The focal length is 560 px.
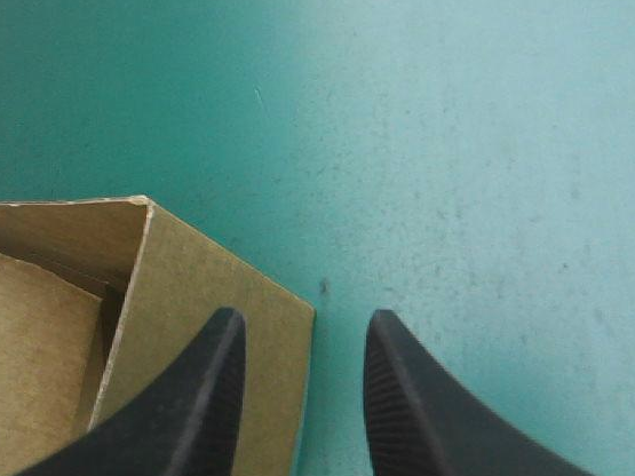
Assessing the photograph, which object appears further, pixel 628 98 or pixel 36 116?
pixel 36 116

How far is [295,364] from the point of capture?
0.317 meters

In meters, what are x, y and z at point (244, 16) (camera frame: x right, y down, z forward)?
(-0.053, -0.162, 0.403)

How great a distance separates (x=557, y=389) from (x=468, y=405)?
0.238 metres

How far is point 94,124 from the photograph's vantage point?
425 mm

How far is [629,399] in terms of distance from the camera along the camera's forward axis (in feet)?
0.940

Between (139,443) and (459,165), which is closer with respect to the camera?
(139,443)

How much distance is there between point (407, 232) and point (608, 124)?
12.3cm

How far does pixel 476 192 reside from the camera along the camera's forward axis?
1.078 ft

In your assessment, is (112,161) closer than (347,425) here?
No

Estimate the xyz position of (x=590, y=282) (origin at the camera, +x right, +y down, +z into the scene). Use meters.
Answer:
(0.141, 0.022, 0.302)

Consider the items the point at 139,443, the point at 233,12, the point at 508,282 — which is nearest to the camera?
the point at 139,443

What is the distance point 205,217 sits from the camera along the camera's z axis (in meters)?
0.380

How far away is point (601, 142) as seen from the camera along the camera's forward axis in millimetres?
314

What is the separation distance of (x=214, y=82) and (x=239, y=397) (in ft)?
1.066

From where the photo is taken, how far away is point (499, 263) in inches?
12.48

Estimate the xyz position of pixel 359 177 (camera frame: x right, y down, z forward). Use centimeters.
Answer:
(2.6, -3.8, 35.2)

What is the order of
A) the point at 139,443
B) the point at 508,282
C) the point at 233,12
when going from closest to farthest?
the point at 139,443
the point at 508,282
the point at 233,12

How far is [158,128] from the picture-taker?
1.332 ft

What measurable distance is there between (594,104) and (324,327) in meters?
0.198

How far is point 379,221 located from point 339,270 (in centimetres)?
3.8

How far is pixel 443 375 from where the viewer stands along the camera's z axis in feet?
0.310

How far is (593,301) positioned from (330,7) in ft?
0.809
